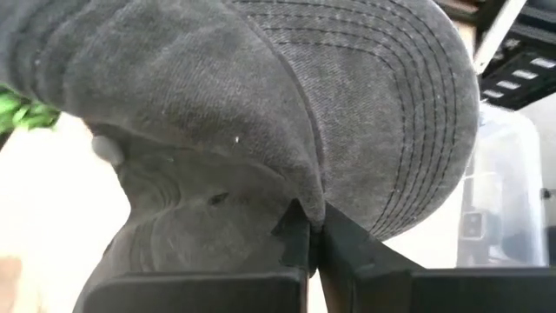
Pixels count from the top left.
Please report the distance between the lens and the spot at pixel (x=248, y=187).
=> 11.1 centimeters
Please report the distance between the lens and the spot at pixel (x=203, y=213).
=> 11.6 centimeters
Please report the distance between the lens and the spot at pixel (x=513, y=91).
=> 68.7 centimeters
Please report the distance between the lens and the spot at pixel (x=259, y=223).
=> 11.1 centimeters
